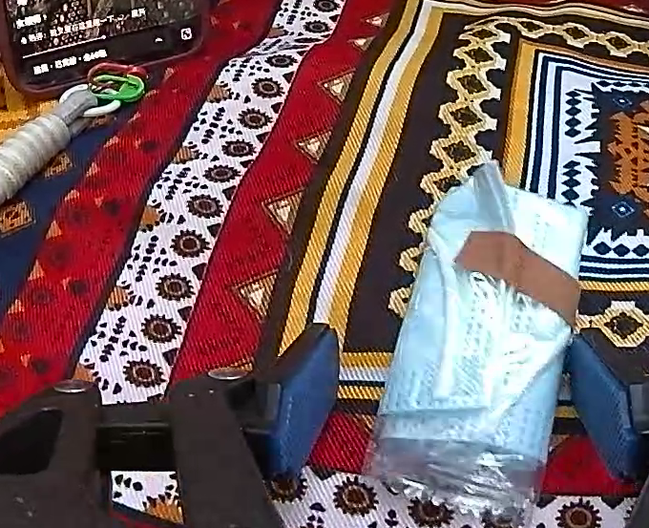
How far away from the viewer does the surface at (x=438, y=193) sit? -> 20.6 cm
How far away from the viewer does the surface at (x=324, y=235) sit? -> 19.8 cm
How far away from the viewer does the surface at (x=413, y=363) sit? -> 13.5 cm
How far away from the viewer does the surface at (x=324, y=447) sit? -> 16.0 cm
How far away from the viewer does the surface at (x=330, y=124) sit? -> 22.5 cm
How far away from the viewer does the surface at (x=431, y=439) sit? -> 12.7 cm
